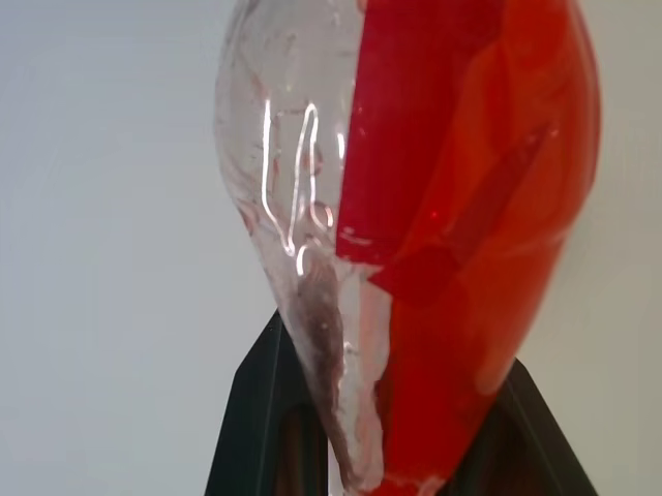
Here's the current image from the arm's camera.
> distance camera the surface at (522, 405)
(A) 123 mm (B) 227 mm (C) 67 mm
C
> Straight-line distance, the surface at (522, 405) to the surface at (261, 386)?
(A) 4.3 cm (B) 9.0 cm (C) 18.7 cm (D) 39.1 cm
A
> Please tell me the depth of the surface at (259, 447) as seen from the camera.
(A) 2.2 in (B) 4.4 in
A
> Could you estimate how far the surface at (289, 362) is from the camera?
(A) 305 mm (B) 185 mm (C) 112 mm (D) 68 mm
D
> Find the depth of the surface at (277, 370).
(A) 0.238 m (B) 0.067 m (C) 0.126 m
B
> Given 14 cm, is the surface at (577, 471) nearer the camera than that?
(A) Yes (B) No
A
